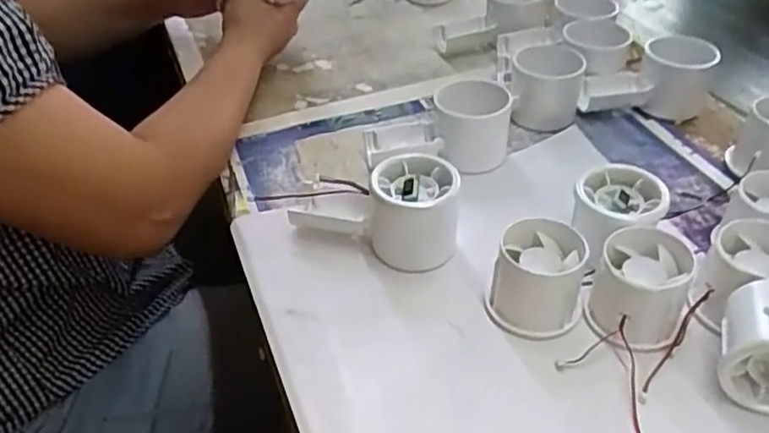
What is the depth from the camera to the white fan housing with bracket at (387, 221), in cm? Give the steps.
Opposite edges: (288, 212), (458, 212)
Actual span across the line of sight: about 11.5 cm
Span in the image = 458 - 288 = 170 px
Focal length: about 670 px
Depth = focal length * actual span / span in the image = 670 * 11.5 / 170 = 45.3 cm
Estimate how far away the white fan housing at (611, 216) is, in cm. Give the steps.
Opposite edges: (578, 231), (656, 176)
Actual span across the line of sight: about 6.3 cm
Span in the image = sqrt((656 - 578)^2 + (231 - 176)^2) = 95 px
Depth = focal length * actual span / span in the image = 670 * 6.3 / 95 = 44.4 cm
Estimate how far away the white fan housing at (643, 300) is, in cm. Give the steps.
Opposite edges: (669, 233), (632, 348)
Actual span across the line of sight: about 7.1 cm
Span in the image = sqrt((669 - 632)^2 + (348 - 233)^2) = 121 px
Depth = focal length * actual span / span in the image = 670 * 7.1 / 121 = 39.3 cm
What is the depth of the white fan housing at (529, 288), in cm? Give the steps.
Opposite edges: (537, 217), (537, 339)
Actual span across the line of sight: about 7.4 cm
Span in the image = 339 - 217 = 122 px
Depth = focal length * actual span / span in the image = 670 * 7.4 / 122 = 40.6 cm
